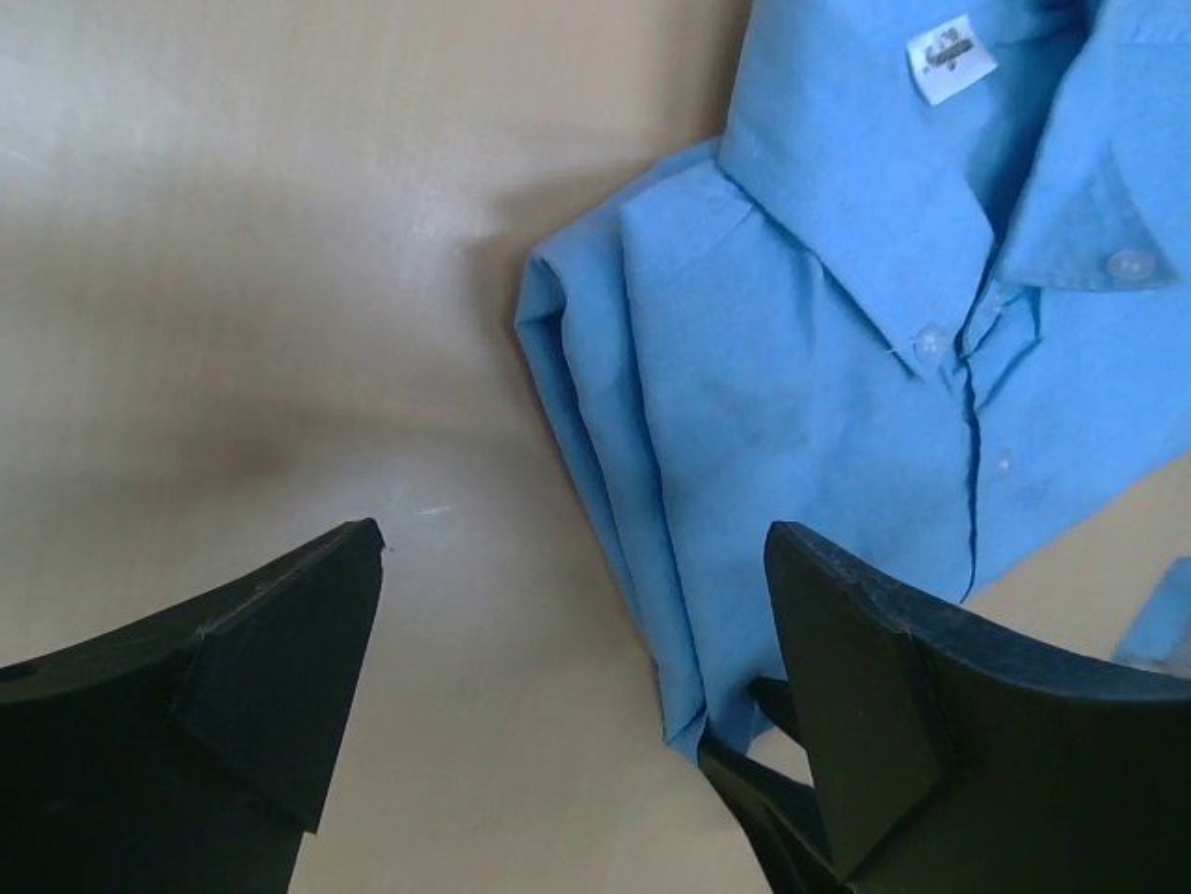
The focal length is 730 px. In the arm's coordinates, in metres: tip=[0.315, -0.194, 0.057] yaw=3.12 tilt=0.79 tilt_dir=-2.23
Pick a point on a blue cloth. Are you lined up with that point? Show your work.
Blue cloth: at (886, 321)
Going straight down, the gripper lands at: (474, 471)
Error right in the picture ≈ 0.118 m
Error up in the picture ≈ 0.036 m
Picture right, in the arm's axes = (cos(yaw), sin(yaw)) = (cos(3.12), sin(3.12)) = (-1.000, 0.022)
Picture up, in the arm's axes = (-sin(yaw), cos(yaw)) = (-0.022, -1.000)
Move = error right · picture right + error up · picture up = 0.118 · (-1.000, 0.022) + 0.036 · (-0.022, -1.000) = (-0.119, -0.033) m
New position = tip + move = (0.315, -0.194) + (-0.119, -0.033) = (0.196, -0.227) m
Length of the move = √((-0.119)² + (-0.033)²) = 0.123 m
Lined up (within 0.02 m)? 0.123 ≥ 0.02, so no
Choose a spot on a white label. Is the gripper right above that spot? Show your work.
White label: at (950, 56)
Going straight down, the gripper lands at: (474, 471)
Error right in the picture ≈ 0.138 m
Error up in the picture ≈ 0.109 m
Picture right, in the arm's axes = (cos(yaw), sin(yaw)) = (cos(3.12), sin(3.12)) = (-1.000, 0.022)
Picture up, in the arm's axes = (-sin(yaw), cos(yaw)) = (-0.022, -1.000)
Move = error right · picture right + error up · picture up = 0.138 · (-1.000, 0.022) + 0.109 · (-0.022, -1.000) = (-0.140, -0.106) m
New position = tip + move = (0.315, -0.194) + (-0.140, -0.106) = (0.175, -0.300) m
Length of the move = √((-0.140)² + (-0.106)²) = 0.176 m
Lined up (within 0.02 m)? 0.176 ≥ 0.02, so no
